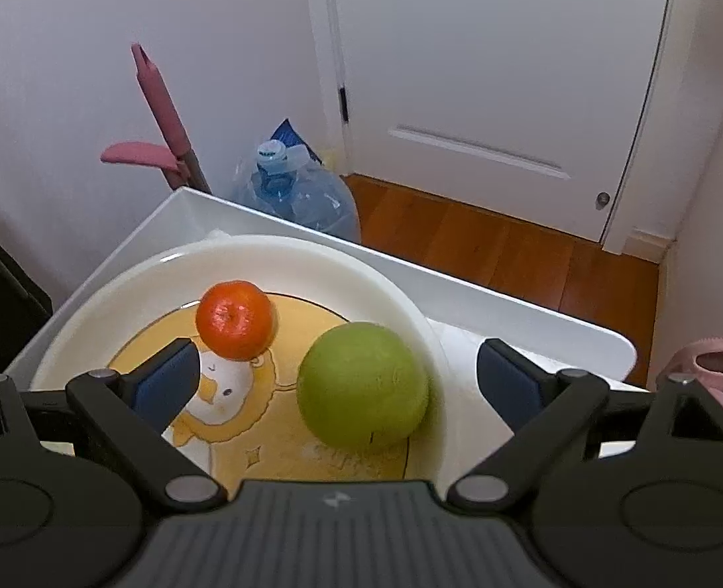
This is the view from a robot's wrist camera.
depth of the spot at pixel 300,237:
26 centimetres
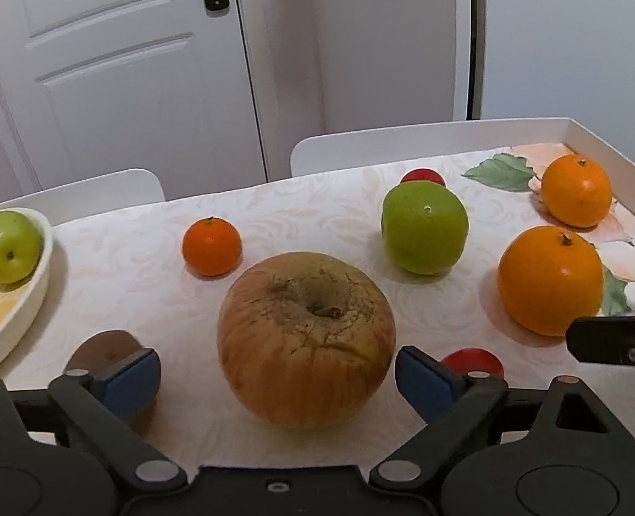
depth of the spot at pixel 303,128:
120 centimetres
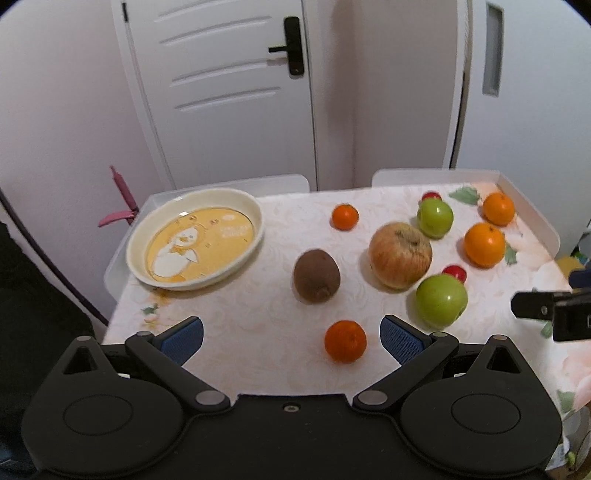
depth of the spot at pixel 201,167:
130 centimetres
